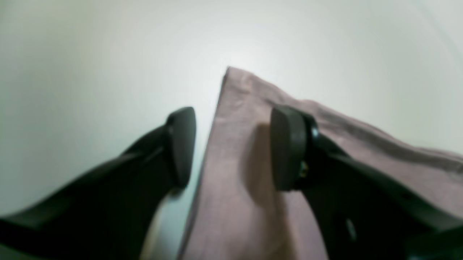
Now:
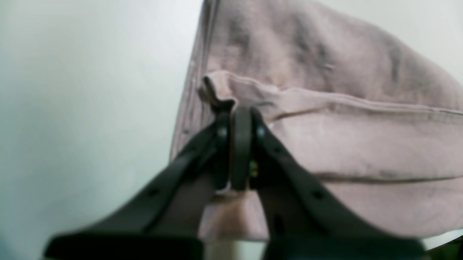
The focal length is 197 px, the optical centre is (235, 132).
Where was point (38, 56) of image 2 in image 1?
out of view
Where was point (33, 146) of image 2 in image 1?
out of view
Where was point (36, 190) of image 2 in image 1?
out of view
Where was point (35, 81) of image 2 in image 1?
out of view
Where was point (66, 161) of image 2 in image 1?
out of view
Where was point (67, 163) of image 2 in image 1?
out of view
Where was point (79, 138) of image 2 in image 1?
out of view
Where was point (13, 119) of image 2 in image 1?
out of view
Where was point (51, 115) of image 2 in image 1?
out of view
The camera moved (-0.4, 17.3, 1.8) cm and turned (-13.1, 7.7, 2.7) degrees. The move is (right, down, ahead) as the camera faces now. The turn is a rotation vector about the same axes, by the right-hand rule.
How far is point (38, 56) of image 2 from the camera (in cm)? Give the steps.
Same point in image 1: out of view, so can't triangulate
Estimated depth ≈ 10.5 cm
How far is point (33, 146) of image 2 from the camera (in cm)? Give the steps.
Same point in image 1: out of view, so can't triangulate
Estimated depth ≈ 10.8 cm
